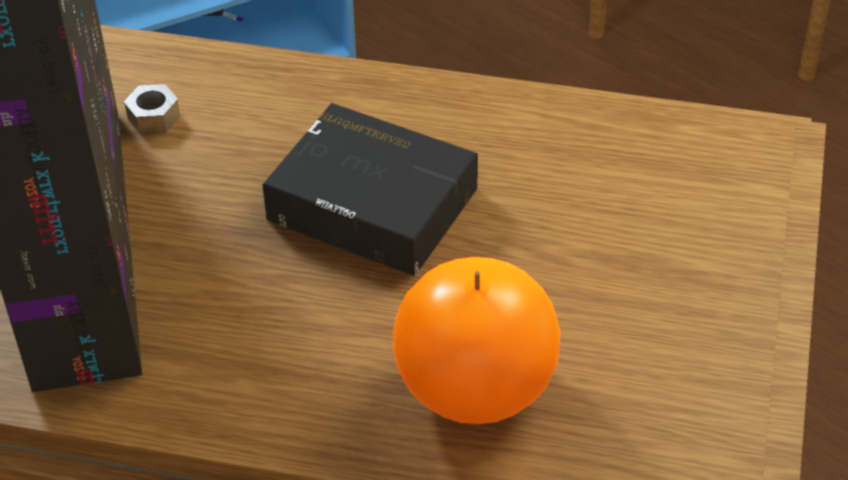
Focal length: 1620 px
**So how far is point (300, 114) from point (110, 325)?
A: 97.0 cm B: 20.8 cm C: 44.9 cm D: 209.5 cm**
B: 20.8 cm

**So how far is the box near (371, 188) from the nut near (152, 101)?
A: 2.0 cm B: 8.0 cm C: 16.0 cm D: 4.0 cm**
C: 16.0 cm

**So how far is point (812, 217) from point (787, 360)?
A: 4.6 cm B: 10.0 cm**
B: 10.0 cm

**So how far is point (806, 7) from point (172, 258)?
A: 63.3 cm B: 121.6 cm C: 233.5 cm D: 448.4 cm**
C: 233.5 cm

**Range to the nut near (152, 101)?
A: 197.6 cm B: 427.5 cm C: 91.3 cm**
C: 91.3 cm

